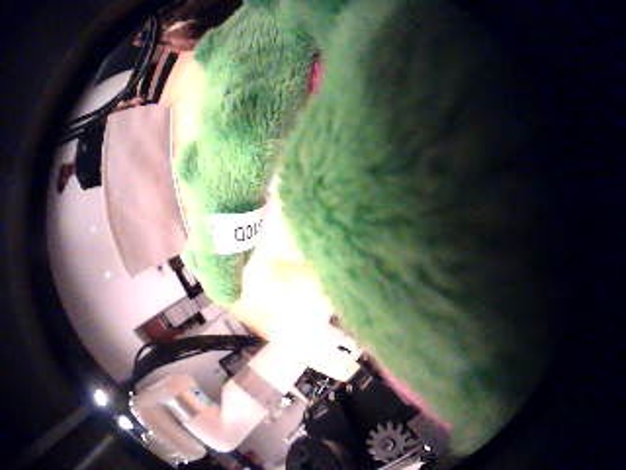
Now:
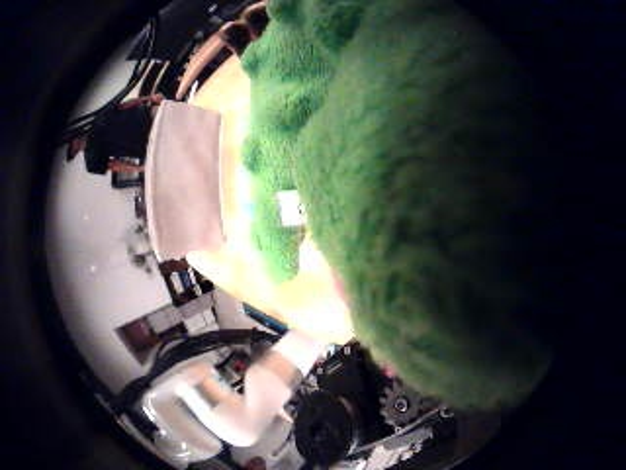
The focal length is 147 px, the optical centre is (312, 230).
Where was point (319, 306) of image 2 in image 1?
[285, 334]
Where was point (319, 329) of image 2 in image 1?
[294, 353]
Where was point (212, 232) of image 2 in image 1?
[174, 239]
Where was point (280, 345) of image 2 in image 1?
[256, 360]
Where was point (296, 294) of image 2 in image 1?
[259, 315]
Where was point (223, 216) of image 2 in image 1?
[185, 219]
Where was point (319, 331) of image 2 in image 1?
[295, 355]
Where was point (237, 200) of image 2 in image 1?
[187, 201]
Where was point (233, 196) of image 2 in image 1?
[184, 196]
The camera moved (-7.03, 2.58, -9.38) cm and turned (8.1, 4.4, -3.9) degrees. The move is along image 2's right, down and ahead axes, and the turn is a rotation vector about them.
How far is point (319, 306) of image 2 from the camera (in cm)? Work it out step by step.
Same point in image 1: (285, 334)
Lens distortion: too large to triangulate
Estimated depth ≈ 23.8 cm
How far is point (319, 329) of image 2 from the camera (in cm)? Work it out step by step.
Same point in image 1: (294, 353)
Lens distortion: too large to triangulate
Estimated depth ≈ 25.2 cm
